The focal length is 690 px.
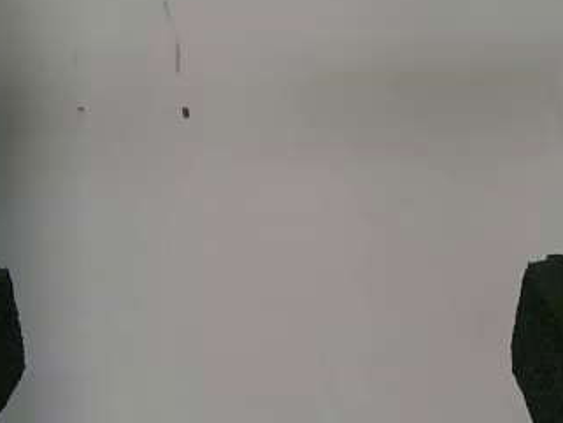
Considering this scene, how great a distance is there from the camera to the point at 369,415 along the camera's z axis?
356mm

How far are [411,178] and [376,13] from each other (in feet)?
0.362

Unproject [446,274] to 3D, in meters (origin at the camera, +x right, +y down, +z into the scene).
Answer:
(0.093, 0.036, 0.382)

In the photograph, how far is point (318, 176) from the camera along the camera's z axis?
392 millimetres

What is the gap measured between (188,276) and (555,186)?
0.730 ft

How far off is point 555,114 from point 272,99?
176 mm

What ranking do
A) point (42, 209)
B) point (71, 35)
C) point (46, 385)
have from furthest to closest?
point (71, 35) > point (42, 209) > point (46, 385)

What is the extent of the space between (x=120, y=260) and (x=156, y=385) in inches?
2.68

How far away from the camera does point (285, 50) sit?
413 mm

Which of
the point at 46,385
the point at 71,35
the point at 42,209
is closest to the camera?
the point at 46,385

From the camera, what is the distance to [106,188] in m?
0.379

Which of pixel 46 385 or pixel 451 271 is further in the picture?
pixel 451 271

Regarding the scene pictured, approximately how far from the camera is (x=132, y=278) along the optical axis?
36.6cm

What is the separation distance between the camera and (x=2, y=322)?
0.362ft

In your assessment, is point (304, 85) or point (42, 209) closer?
point (42, 209)

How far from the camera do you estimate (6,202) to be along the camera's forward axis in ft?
1.219

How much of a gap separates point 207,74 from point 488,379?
235 millimetres

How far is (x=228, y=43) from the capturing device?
41.1 cm

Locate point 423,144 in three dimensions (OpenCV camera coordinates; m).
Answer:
(0.085, -0.040, 0.404)

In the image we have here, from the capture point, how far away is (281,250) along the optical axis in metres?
0.378

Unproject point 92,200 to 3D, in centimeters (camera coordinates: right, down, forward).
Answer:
(-10.2, -0.6, 37.6)

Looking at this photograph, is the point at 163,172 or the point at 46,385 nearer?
the point at 46,385

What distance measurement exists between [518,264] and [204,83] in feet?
0.689
